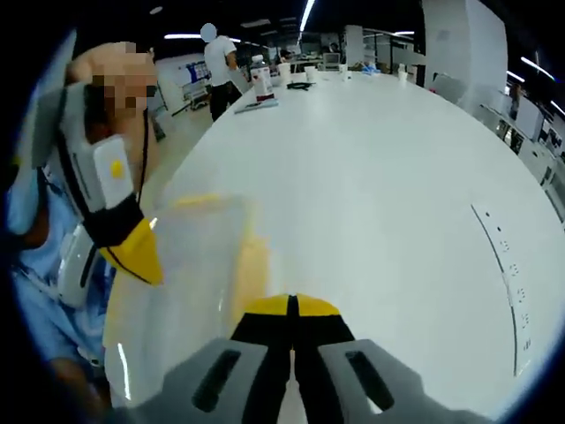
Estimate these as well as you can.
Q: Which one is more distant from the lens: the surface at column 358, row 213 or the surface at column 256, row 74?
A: the surface at column 256, row 74
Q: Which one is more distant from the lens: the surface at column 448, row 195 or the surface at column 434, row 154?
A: the surface at column 434, row 154
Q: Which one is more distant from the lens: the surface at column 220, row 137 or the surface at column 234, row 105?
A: the surface at column 234, row 105
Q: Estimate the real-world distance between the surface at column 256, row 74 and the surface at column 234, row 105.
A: 19.1 centimetres
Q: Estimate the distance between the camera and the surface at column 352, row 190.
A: 24.0 centimetres
